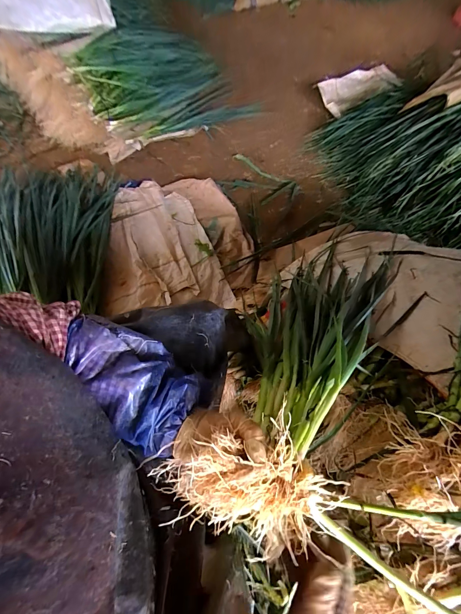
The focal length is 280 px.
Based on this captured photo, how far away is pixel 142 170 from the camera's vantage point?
46.33 inches

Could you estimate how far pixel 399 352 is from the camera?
487 millimetres

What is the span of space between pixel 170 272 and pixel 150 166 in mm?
519

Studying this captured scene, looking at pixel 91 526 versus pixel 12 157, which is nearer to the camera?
pixel 91 526

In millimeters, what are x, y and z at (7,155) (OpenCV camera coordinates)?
(-830, -547, 1104)

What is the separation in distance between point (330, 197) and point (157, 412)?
1.16 meters

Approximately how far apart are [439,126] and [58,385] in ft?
4.55

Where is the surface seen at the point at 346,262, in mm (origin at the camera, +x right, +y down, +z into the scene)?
(306, -110, 769)

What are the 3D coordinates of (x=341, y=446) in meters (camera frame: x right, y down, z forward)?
(0.187, 0.237, 0.447)

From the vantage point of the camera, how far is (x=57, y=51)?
49.63 inches

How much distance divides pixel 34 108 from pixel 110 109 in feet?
0.98

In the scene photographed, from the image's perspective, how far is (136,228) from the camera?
0.96m

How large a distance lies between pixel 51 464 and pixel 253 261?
0.85 m

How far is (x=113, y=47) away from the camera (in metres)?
1.27

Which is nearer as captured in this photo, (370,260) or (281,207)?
(370,260)

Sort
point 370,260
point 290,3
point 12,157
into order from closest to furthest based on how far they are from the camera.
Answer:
point 370,260, point 12,157, point 290,3

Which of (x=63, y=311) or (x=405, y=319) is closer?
(x=63, y=311)

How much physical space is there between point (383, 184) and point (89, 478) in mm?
1306

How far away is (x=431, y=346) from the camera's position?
1.657 feet

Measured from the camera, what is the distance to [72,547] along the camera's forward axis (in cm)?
18.0

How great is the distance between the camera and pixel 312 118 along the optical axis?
138.0cm

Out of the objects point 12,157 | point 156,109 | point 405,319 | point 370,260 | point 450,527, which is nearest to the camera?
point 450,527

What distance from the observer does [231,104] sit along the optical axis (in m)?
1.36
